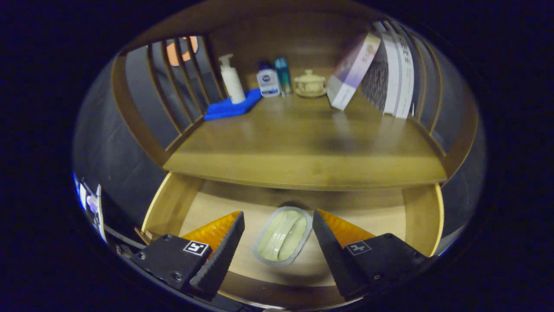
the spot at (340, 141)-to-blue cloth located at (232, 107) depth gap (inches)	5.2
the spot at (352, 121)-to-white pump bottle located at (232, 80) depth gap (inches)	3.4
the bench located at (302, 142)-to-saucer located at (311, 95) depth gap (inches)	4.8
